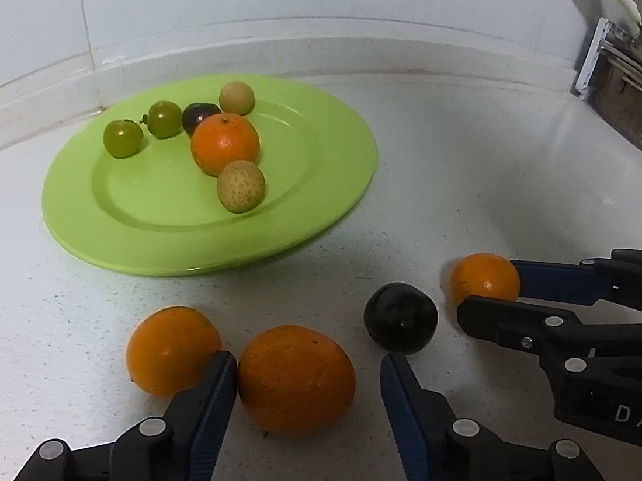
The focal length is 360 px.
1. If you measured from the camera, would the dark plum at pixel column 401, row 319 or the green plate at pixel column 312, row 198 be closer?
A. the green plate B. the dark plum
B.
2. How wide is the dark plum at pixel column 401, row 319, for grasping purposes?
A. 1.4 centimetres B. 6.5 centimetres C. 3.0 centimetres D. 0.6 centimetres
C.
